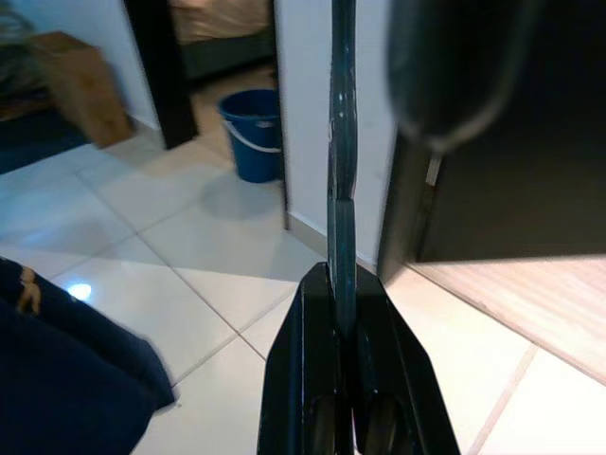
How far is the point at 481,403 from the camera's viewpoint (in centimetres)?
86.0

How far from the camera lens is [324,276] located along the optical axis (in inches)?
3.65

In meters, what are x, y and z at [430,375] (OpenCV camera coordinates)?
(0.023, 0.027, 0.069)

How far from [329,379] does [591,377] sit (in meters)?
1.10

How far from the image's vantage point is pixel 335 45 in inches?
3.58

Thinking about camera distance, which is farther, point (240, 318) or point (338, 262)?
point (240, 318)

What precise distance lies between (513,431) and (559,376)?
0.609 ft

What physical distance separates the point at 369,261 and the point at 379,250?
0.202 ft

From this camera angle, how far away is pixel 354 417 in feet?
0.23

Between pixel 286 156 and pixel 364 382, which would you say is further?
pixel 286 156

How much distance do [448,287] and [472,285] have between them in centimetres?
6.8

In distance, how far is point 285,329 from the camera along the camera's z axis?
7.9 centimetres

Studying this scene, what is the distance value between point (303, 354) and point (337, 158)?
0.04 metres

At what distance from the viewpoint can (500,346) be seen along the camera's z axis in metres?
0.95

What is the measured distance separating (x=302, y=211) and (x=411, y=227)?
12.98 inches

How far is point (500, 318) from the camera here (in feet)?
3.30

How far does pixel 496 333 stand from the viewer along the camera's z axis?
0.98 m

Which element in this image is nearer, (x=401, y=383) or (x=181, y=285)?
(x=401, y=383)

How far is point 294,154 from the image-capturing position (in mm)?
1057

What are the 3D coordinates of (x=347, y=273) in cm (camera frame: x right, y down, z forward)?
(1.0, 1.0, 8.0)

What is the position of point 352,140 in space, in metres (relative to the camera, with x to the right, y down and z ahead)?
(0.011, -0.018, 0.086)
